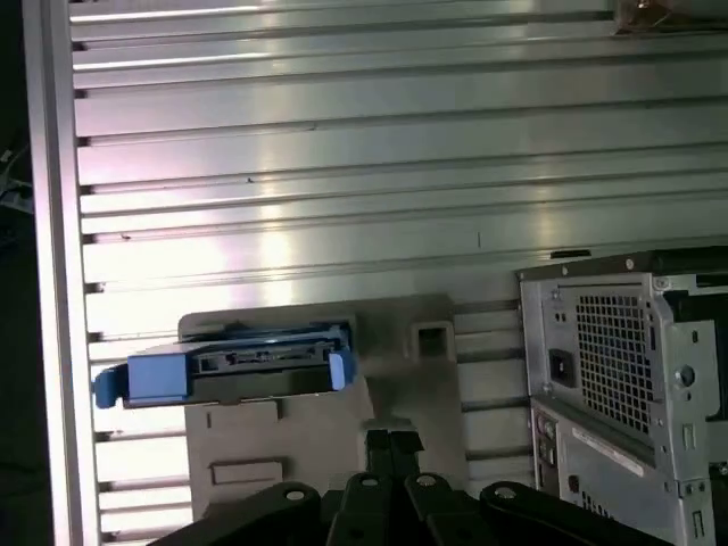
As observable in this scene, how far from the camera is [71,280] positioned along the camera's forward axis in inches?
14.20

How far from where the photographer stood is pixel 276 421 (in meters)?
0.344

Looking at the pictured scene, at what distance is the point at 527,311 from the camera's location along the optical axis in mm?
358

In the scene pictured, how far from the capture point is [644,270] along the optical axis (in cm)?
20.7

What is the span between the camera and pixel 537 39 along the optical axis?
37.7cm

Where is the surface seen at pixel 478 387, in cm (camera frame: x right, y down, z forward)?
(9.5, 8.9, 36.7)

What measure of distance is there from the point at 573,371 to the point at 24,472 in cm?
138.3

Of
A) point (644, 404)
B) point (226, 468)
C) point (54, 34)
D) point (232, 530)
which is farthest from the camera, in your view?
point (54, 34)

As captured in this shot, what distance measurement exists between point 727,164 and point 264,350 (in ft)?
1.355

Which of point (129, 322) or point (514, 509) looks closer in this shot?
point (514, 509)

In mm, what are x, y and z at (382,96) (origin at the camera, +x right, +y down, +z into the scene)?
(18, -150, 372)

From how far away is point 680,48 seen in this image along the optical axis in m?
0.379

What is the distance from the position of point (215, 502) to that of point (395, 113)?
34.1 centimetres

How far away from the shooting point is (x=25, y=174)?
116.4cm

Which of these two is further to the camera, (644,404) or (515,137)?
(515,137)

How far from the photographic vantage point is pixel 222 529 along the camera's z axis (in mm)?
90

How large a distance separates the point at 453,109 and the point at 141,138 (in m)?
0.258

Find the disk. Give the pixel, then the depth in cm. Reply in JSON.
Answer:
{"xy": [241, 363], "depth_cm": 20.9}
